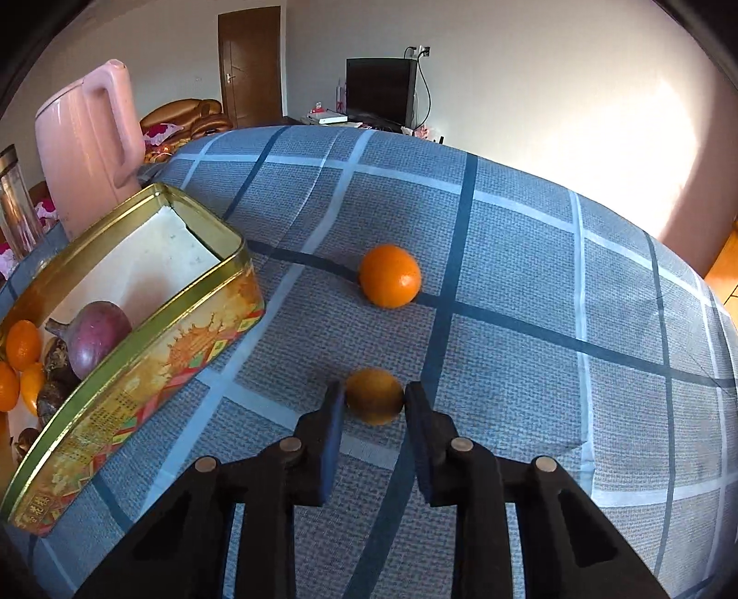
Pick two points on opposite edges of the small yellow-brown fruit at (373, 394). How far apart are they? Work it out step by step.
Actual size ~ 2.6 cm
Edges: (372, 367), (376, 425)
Size in pixels = sqrt((376 - 372)**2 + (425 - 367)**2) = 58 px
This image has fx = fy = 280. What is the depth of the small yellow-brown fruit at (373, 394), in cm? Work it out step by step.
Distance from the camera = focal length * actual size / size in pixels = 280 * 2.6 / 58 = 12.6 cm
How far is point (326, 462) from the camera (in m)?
0.074
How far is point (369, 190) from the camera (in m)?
0.219
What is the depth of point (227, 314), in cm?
13.9
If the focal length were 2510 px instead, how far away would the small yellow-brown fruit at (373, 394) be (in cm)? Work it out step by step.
Distance from the camera = focal length * actual size / size in pixels = 2510 * 2.6 / 58 = 112.5 cm
